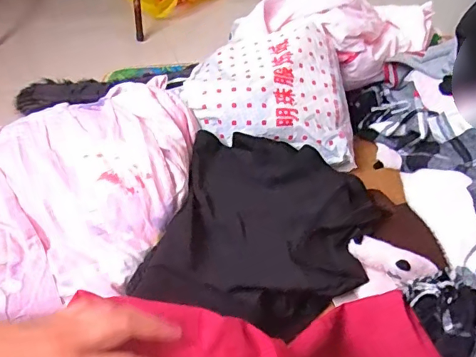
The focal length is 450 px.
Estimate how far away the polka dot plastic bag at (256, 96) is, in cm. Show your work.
Edge pixels: (179, 95), (346, 95)
True span ≈ 31.1 cm
Span in pixels = 346 − 179 = 167 px
Depth = focal length × true span ÷ span in pixels = 450 × 31.1 ÷ 167 = 83.8 cm
